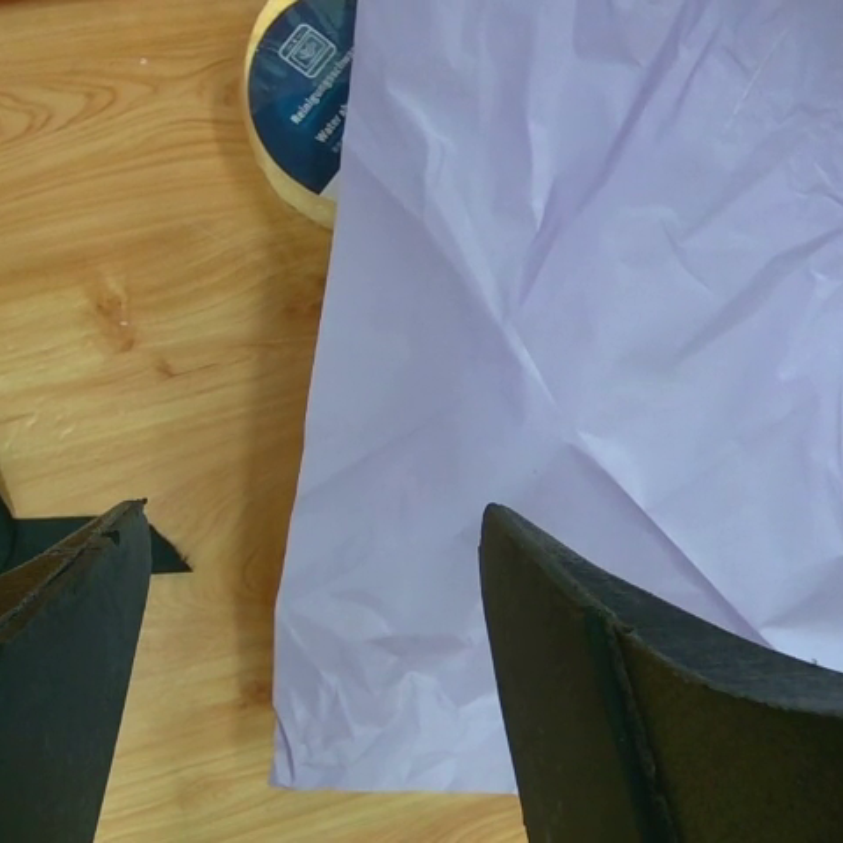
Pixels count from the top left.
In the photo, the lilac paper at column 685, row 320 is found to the right of the gripper.
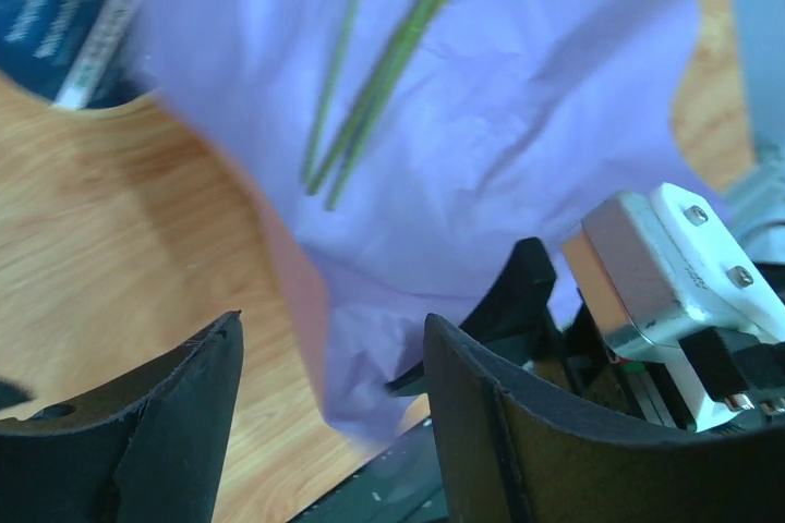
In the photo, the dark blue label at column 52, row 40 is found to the left of the gripper.
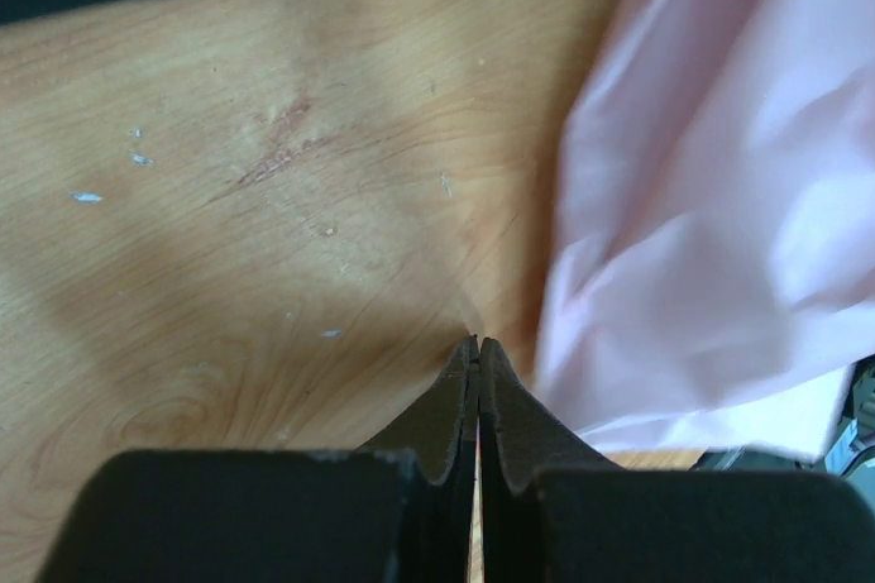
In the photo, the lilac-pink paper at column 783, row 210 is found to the right of the gripper.
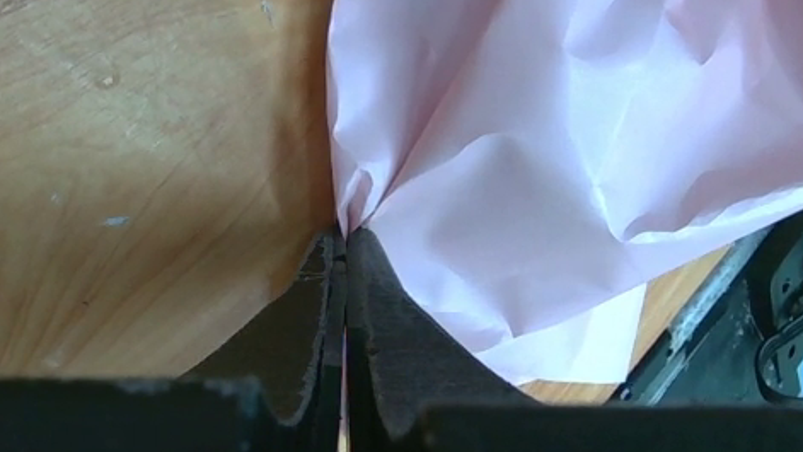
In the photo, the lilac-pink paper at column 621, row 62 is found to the right of the gripper.
